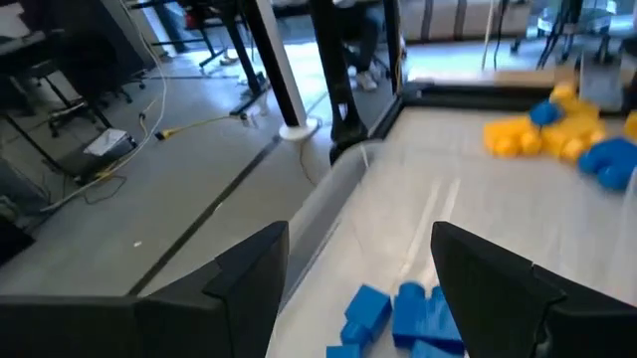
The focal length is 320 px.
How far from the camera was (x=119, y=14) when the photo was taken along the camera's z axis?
3.48 meters

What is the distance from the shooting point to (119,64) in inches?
137.92

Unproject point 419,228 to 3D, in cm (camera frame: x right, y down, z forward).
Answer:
(12.5, 5.9, 41.1)

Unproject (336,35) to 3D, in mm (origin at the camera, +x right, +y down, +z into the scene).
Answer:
(84, -799, 1745)

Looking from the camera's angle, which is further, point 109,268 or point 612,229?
point 109,268

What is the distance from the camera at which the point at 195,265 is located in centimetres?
162.9

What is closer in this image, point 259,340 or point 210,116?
point 259,340

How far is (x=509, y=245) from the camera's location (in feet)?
1.19

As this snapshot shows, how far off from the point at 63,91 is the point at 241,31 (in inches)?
83.25

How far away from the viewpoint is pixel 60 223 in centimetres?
222.3

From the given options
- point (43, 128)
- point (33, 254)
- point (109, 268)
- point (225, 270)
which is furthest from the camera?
point (43, 128)

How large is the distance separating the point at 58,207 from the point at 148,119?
118.9 cm

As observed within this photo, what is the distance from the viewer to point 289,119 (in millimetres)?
2303

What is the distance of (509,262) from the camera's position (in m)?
0.07

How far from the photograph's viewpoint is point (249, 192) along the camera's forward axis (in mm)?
1961

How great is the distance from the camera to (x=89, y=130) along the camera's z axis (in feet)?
10.34

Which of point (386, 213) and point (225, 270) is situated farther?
point (386, 213)

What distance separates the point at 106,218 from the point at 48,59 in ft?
6.29

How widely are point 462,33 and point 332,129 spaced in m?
1.68

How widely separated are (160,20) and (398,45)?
300.7 centimetres

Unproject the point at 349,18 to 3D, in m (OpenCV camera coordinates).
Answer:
(0.194, -1.116, 2.182)

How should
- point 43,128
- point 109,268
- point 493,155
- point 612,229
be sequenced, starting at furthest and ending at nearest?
point 43,128, point 109,268, point 493,155, point 612,229

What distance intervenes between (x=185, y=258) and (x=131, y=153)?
154.0cm
